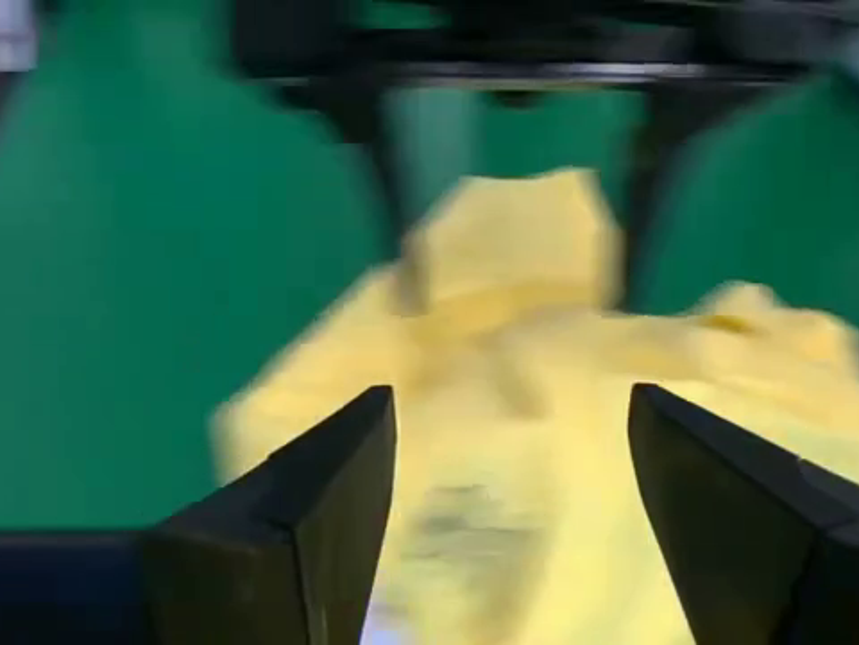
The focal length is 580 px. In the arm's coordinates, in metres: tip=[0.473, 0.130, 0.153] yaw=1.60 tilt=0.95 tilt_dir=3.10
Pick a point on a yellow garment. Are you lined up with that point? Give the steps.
Yellow garment: at (523, 563)
Where the gripper would land if it went straight down: (461, 539)
Error right in the picture ≈ 0.019 m
Error up in the picture ≈ -0.007 m
Picture right, in the arm's axes = (cos(yaw), sin(yaw)) = (cos(1.60), sin(1.60)) = (-0.029, 1.000)
Picture up, in the arm's axes = (-sin(yaw), cos(yaw)) = (-1.000, -0.029)
Move = error right × picture right + error up × picture up = 0.019 × (-0.029, 1.000) + (-0.007) × (-1.000, -0.029) = (0.006, 0.019) m
New position = tip + move = (0.473, 0.130) + (0.006, 0.019) = (0.479, 0.149) m
Distance to move = √(0.006² + 0.019²) = 0.01992 m
Lined up (within 0.02 m)? 0.01992 < 0.02, so yes
